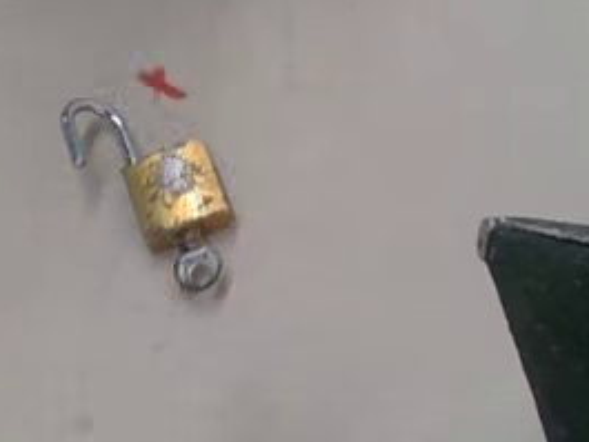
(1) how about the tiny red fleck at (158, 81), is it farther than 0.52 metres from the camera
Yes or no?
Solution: No
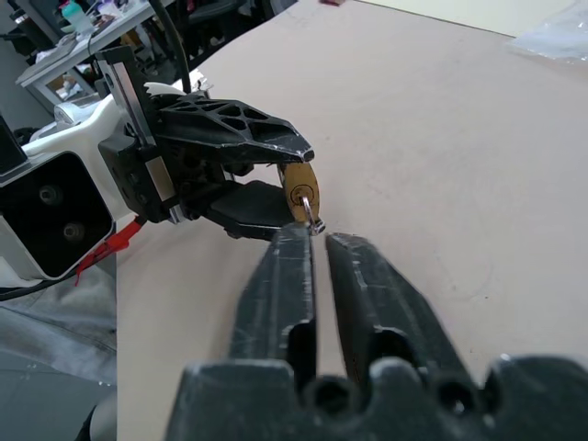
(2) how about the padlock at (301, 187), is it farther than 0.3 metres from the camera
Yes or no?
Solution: No
